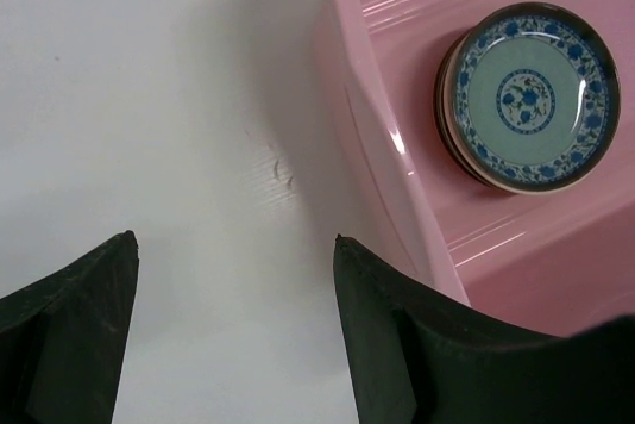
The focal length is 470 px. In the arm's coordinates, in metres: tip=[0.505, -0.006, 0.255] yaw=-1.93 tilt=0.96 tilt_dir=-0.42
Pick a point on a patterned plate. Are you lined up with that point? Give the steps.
Patterned plate: at (530, 92)
Spot straight below the gripper: (223, 236)
Offset right in the picture: about 0.248 m
Offset up in the picture: about 0.113 m
Picture right, in the arm's axes = (cos(yaw), sin(yaw)) = (cos(-1.93), sin(-1.93)) = (-0.352, -0.936)
Picture up, in the arm's axes = (-sin(yaw), cos(yaw)) = (0.936, -0.352)
Move = offset right * picture right + offset up * picture up = 0.248 * (-0.352, -0.936) + 0.113 * (0.936, -0.352) = (0.018, -0.272) m
Target = tip + move = (0.505, -0.006) + (0.018, -0.272) = (0.523, -0.278) m
Length of the move = sqrt(0.018^2 + (-0.272)^2) = 0.273 m
Lined up (within 0.02 m)? 0.273 >= 0.02, so no
